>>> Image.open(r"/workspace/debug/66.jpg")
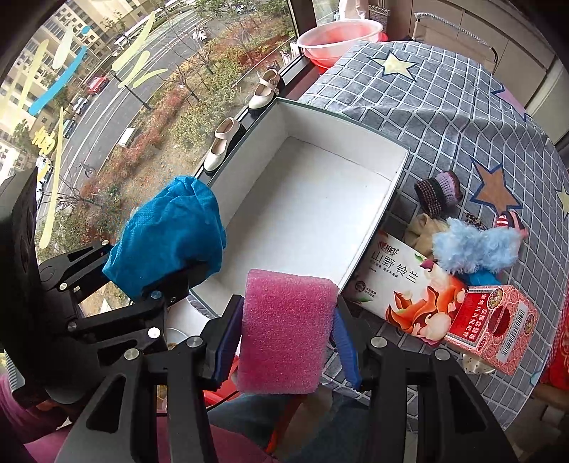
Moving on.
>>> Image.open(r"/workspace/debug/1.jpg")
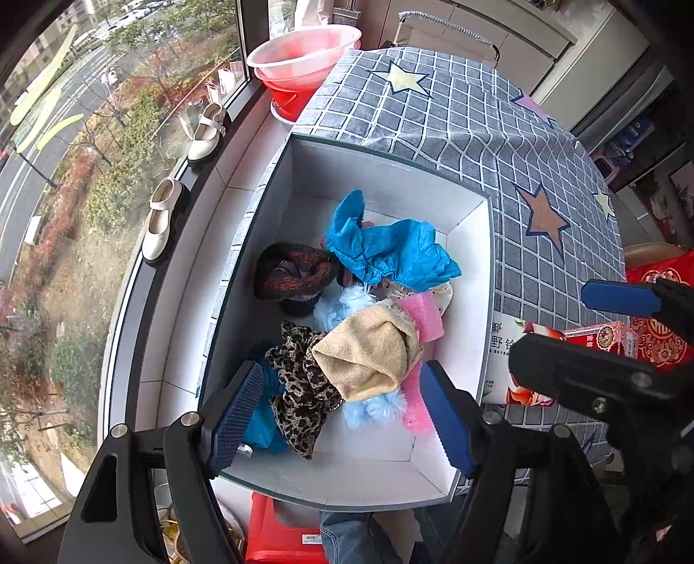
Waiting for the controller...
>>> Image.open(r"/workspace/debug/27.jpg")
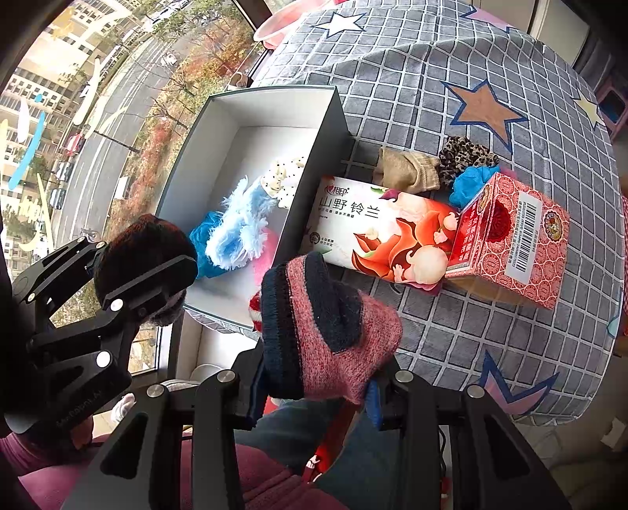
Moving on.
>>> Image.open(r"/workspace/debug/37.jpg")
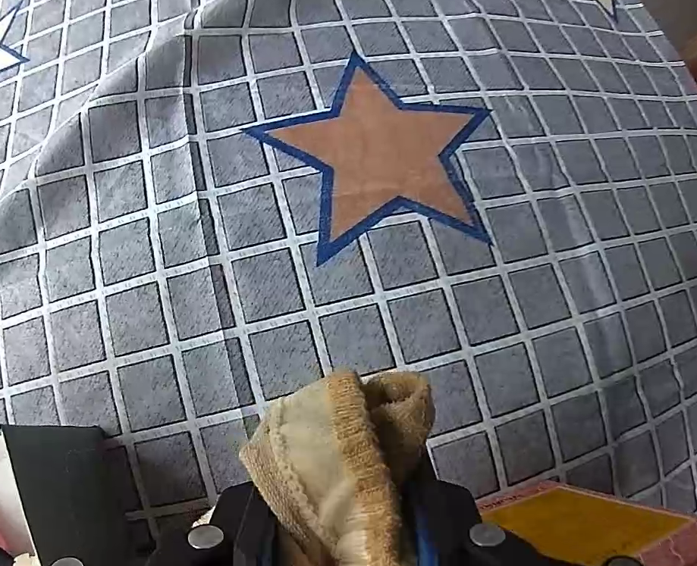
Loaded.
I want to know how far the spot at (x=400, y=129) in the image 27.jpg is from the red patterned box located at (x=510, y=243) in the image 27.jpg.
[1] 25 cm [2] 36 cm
[1]
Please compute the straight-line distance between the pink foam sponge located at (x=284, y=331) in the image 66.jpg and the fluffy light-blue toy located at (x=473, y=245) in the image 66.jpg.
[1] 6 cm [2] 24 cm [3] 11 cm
[2]
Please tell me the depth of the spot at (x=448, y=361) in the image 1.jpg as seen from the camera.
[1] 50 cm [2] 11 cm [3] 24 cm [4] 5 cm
[3]
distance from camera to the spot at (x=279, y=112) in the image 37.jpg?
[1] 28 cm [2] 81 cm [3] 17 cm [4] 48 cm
[1]
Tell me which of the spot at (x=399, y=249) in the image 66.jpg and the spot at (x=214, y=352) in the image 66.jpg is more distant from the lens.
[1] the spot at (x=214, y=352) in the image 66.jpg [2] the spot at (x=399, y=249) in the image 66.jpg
[2]
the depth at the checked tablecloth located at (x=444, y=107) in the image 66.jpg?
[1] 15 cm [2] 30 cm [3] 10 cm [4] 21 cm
[2]
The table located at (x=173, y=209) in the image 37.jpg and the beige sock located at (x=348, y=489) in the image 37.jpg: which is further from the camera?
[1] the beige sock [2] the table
[2]
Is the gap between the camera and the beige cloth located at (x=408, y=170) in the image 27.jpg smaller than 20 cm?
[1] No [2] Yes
[1]
